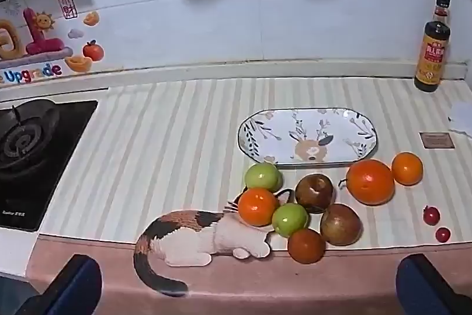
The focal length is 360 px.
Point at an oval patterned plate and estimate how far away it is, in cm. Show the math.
Location: (307, 138)
Opposite edges: (237, 141), (377, 134)
Apparent span = sqrt((377 - 237)^2 + (141 - 134)^2) = 140 px
Real span ≈ 28.0 cm
Depth = focal length * real span / apparent span = 360 * 28.0 / 140 = 72.0 cm
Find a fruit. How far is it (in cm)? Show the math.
Location: (304, 202)
Opposite edges: (305, 207), (326, 176)
Apparent span = sqrt((326 - 305)^2 + (207 - 176)^2) = 37 px
Real span ≈ 6.2 cm
Depth = focal length * real span / apparent span = 360 * 6.2 / 37 = 60.3 cm
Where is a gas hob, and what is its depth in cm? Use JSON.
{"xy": [12, 152], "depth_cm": 73.3}
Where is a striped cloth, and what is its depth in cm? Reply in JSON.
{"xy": [164, 152], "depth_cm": 72.9}
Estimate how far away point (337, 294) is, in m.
0.490
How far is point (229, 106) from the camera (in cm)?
81.8
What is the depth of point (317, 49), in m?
0.834
